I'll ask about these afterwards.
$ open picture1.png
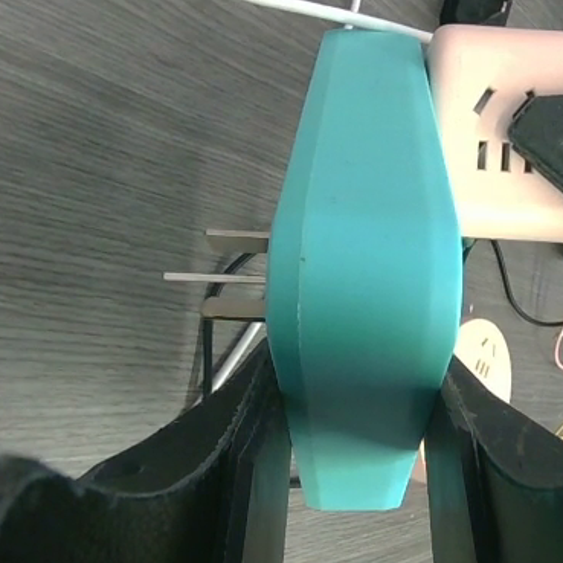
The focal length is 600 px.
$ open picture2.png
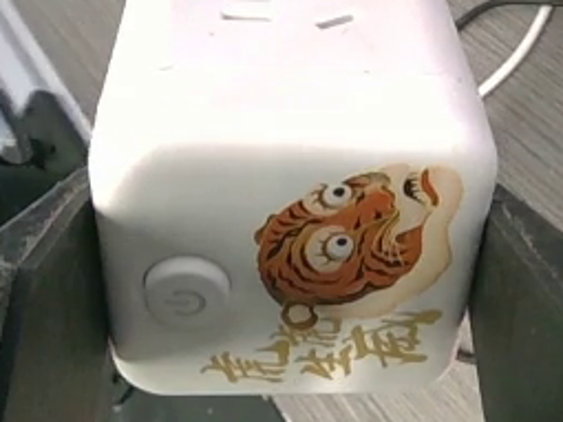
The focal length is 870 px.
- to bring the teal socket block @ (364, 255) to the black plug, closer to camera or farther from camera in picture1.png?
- Farther.
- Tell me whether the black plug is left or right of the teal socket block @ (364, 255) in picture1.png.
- Right.
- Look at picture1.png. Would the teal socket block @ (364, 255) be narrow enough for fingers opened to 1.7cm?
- Nope.
